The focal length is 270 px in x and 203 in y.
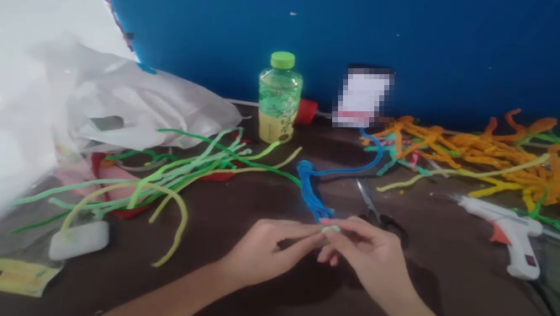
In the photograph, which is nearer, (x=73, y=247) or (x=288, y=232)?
(x=288, y=232)

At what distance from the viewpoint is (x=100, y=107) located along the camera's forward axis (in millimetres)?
362

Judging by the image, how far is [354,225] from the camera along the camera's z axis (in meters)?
0.301

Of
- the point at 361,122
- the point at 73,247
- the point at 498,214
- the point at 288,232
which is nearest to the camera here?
the point at 288,232

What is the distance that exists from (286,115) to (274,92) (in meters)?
0.062

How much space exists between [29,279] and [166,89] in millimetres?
326

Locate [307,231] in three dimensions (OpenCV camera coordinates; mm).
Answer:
(31, 103, 308)

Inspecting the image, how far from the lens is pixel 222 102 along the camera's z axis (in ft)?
1.521

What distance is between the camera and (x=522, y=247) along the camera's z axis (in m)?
0.358

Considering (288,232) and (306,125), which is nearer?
(288,232)

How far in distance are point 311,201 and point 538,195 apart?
0.368 m

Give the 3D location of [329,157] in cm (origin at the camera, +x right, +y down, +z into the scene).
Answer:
(8.8, -0.3, 46.9)

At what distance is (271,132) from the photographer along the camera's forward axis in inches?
17.45

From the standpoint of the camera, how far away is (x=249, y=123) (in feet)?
1.711

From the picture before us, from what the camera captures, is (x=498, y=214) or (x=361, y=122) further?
(x=361, y=122)

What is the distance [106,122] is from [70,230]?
0.183 meters

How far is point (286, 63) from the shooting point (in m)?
0.321

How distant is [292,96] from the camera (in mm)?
363

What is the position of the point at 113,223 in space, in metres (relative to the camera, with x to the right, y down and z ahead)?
(-0.213, 0.109, 0.377)

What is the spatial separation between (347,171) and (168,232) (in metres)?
0.272

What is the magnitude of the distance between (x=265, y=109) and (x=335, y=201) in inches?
8.22

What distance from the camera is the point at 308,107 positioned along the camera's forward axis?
0.477 m

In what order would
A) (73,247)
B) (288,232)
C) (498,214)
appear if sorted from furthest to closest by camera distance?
1. (498,214)
2. (73,247)
3. (288,232)
